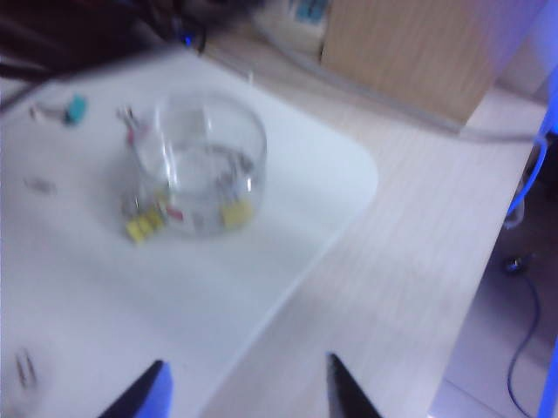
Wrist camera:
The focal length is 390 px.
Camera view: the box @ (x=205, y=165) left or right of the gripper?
Left.
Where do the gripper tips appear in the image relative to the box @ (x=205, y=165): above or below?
Below.
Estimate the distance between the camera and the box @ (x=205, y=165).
361 millimeters.
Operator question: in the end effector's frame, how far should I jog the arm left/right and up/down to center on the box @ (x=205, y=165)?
Left by 68 millimeters, down by 60 millimeters.
